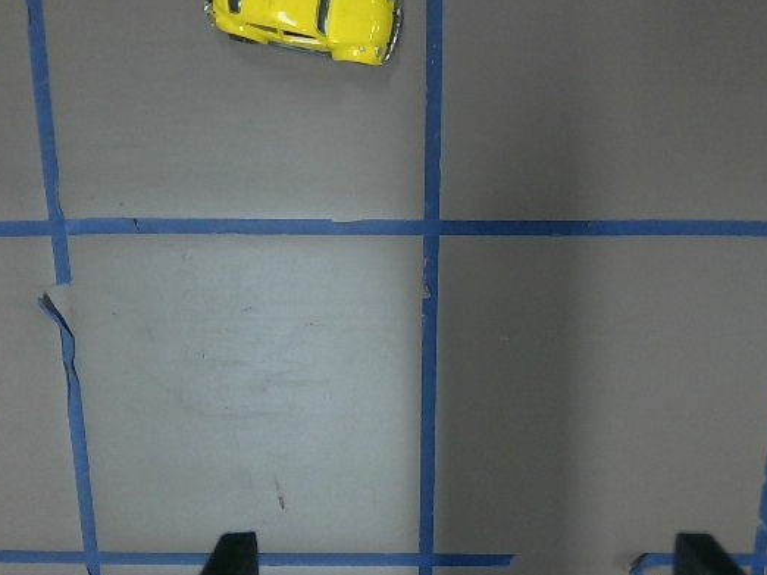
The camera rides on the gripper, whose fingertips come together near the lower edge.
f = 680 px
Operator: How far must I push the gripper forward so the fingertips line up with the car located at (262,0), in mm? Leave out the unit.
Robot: 251
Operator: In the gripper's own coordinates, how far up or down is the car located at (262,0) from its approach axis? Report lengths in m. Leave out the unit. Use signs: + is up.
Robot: 0.207
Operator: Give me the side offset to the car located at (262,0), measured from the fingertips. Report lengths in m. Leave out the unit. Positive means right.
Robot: -0.096
